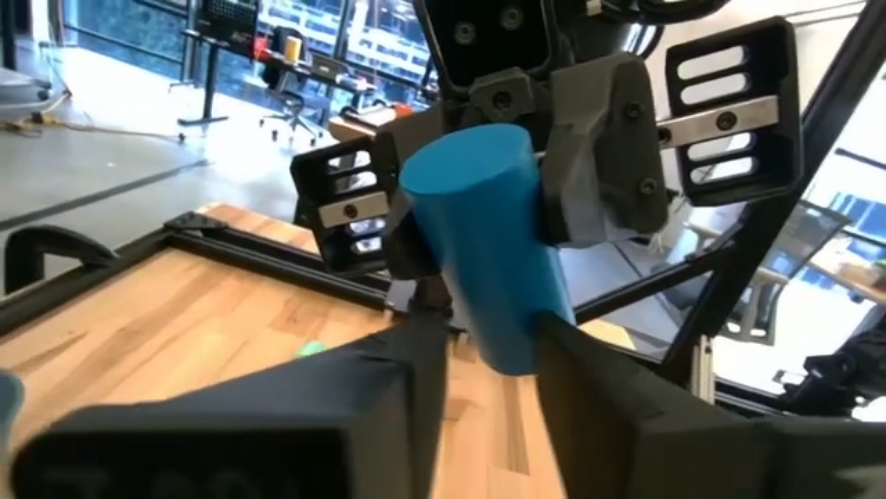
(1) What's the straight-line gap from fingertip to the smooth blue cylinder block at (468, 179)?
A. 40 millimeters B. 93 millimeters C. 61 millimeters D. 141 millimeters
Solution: A
